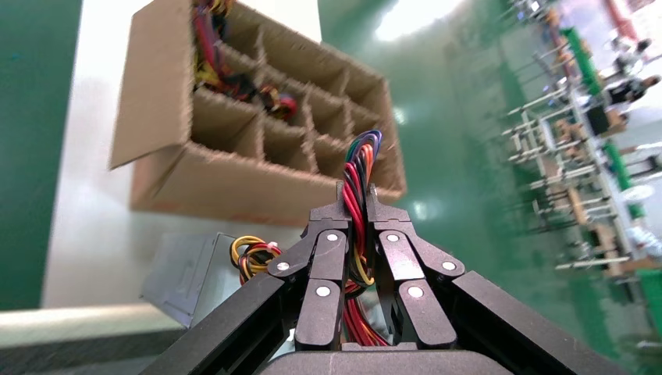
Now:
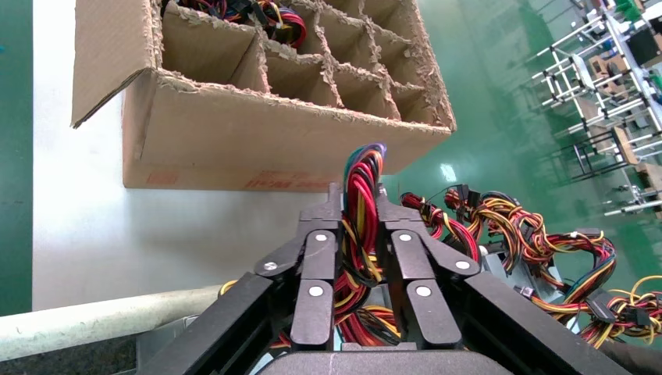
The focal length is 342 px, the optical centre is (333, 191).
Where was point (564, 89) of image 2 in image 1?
[529, 147]
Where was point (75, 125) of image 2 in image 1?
[111, 168]
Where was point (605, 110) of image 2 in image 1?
[564, 171]
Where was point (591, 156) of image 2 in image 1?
[548, 212]
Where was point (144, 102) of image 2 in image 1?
[168, 161]
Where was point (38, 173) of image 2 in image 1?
[63, 192]
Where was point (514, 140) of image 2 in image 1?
[481, 188]
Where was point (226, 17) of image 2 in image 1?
[236, 96]
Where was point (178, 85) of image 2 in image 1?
[200, 154]
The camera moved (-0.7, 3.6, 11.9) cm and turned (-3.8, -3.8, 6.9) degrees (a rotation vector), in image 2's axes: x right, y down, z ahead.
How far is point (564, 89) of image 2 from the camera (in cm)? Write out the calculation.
Same point in image 1: (529, 147)
Lens distortion: small
With the camera's turn undone = (529, 147) rotated by (3.8, 3.8, -6.9) degrees = (555, 95)
Parallax in x = 555 - 564 = -9 px, too small to triangulate
Depth by eye ≈ 357.8 cm
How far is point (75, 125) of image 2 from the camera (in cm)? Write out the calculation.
Same point in image 1: (111, 168)
Lens distortion: small
With the camera's turn undone = (111, 168) rotated by (3.8, 3.8, -6.9) degrees = (139, 171)
Parallax in x = 139 - 75 = 64 px
Pixels from centre = 139 - 333 = -194 px
Depth = (focal length × move right - pixels from centre × move ahead) / parallax = (342 × (-0.7) - (-194) × 11.9) / 64 = (-239.4 - (-2308.6)) / 64 = 2069.2 / 64 = 32.3 cm
